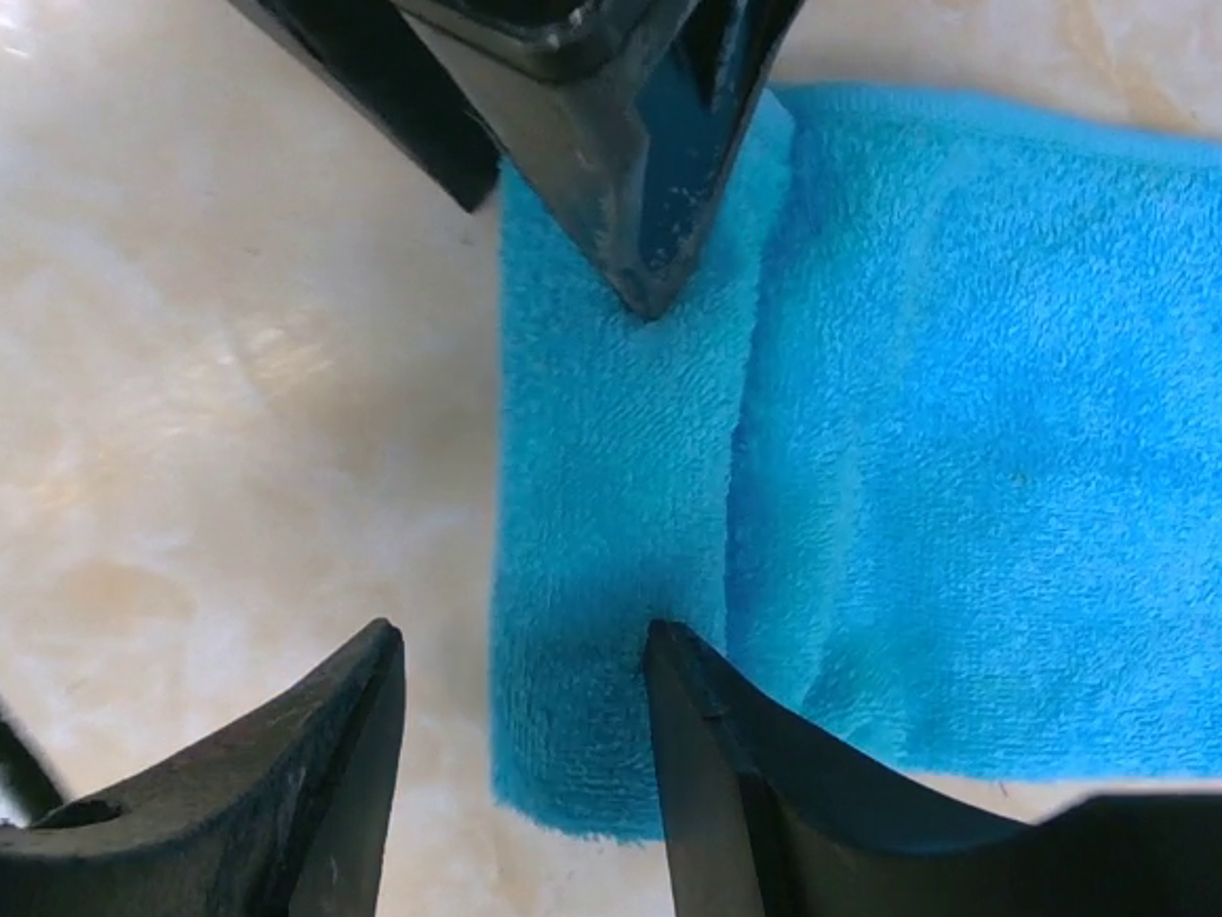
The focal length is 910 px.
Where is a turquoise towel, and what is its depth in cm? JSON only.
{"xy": [991, 454], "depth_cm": 17.0}
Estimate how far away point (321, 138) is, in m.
0.157
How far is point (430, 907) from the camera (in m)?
0.192
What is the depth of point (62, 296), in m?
0.156
